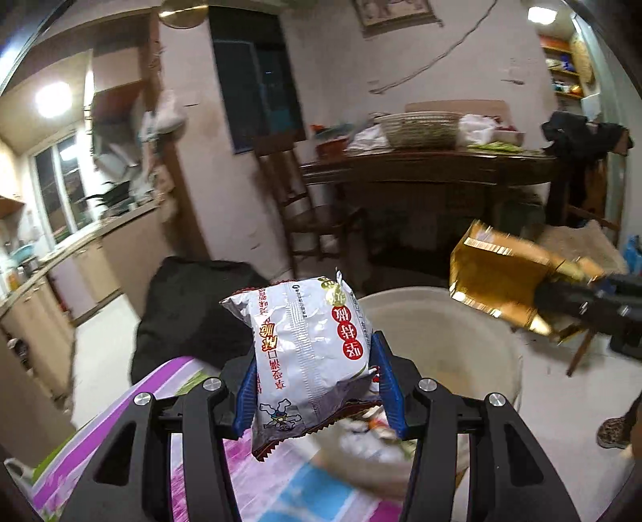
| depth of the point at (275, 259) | 1.717 m |
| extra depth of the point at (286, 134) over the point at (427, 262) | 0.284 m |
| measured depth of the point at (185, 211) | 1.192 m |
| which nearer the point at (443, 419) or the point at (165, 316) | The point at (443, 419) |
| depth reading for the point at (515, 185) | 0.430 m |
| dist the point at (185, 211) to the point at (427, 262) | 1.301 m |
